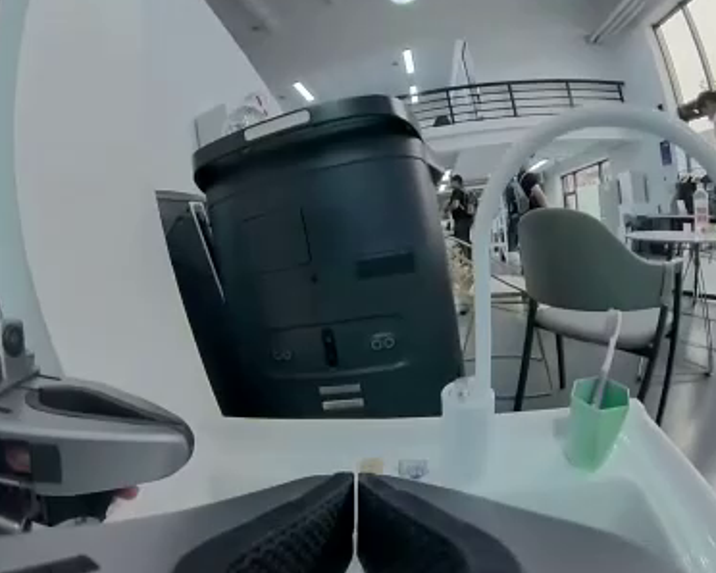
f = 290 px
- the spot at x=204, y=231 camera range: 94.2 cm.
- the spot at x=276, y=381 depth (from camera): 65.3 cm.
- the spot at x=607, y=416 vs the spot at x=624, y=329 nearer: The spot at x=607, y=416.
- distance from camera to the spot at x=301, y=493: 8.2 cm.
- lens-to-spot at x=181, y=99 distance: 168.2 cm.
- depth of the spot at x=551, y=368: 118.1 cm.
